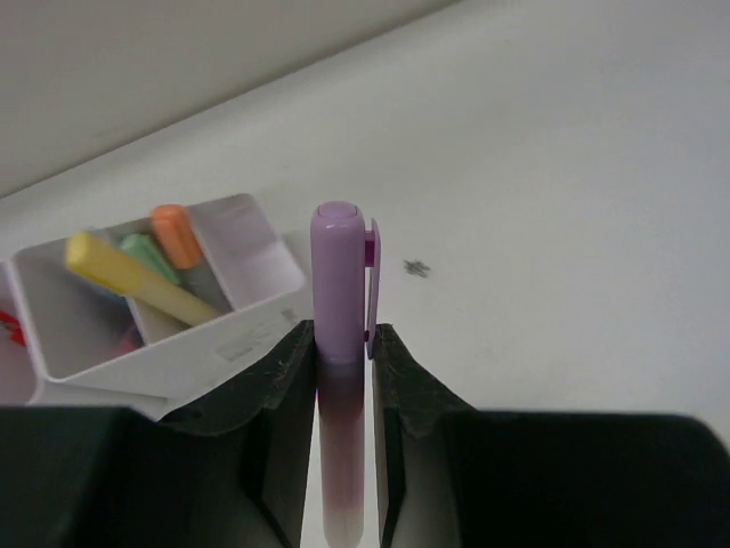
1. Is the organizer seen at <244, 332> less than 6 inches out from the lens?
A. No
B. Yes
A. No
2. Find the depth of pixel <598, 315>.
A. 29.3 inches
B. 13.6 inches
B. 13.6 inches
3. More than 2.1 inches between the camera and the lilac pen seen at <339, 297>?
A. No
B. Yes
B. Yes
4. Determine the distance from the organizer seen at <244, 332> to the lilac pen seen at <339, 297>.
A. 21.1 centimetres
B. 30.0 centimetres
A. 21.1 centimetres
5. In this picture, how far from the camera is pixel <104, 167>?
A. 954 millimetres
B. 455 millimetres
B. 455 millimetres
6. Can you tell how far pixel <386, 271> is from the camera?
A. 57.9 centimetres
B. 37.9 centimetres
B. 37.9 centimetres
